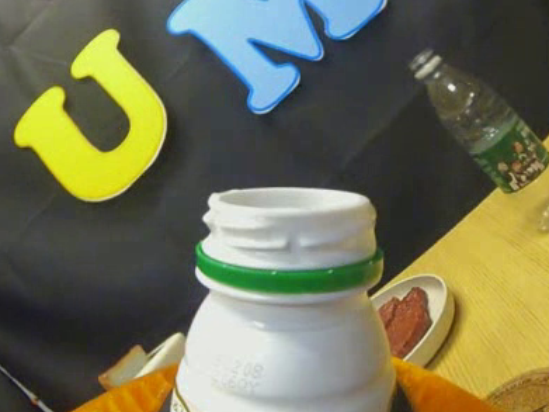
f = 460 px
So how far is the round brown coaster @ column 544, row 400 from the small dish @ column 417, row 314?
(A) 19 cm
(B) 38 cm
A
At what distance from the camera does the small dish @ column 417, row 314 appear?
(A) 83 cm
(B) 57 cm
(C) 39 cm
C
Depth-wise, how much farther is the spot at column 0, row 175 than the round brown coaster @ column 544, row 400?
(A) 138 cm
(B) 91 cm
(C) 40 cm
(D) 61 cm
D
